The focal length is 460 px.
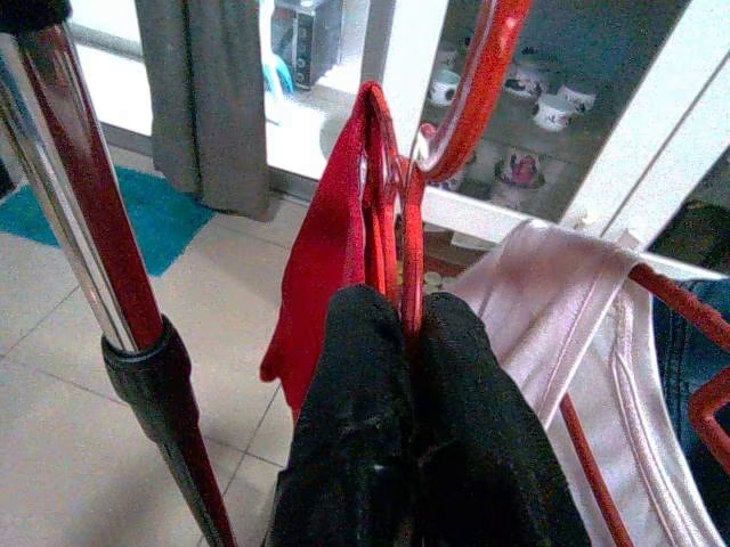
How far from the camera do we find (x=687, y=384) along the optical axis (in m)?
0.195

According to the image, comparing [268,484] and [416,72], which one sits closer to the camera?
[416,72]

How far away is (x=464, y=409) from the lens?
2.47 inches

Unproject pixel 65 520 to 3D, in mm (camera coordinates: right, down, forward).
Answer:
(-477, 400, 735)

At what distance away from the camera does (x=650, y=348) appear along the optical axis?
0.593ft

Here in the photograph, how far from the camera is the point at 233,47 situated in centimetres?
83.2

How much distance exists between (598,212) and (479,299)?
523mm

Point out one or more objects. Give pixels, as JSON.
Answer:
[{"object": "red plastic hanger", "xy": [413, 245]}]

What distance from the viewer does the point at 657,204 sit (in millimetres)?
624

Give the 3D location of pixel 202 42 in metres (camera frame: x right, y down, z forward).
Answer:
(-0.287, -0.401, 0.809)

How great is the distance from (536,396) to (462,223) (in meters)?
0.553

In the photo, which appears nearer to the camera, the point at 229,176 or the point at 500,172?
the point at 500,172

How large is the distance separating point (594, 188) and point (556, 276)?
51.8 cm

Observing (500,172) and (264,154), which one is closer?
(500,172)

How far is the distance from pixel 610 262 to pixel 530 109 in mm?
538

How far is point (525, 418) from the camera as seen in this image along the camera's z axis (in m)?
0.063

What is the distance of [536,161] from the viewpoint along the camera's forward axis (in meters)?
0.686

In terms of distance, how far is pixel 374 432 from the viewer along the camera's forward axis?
5.8 centimetres
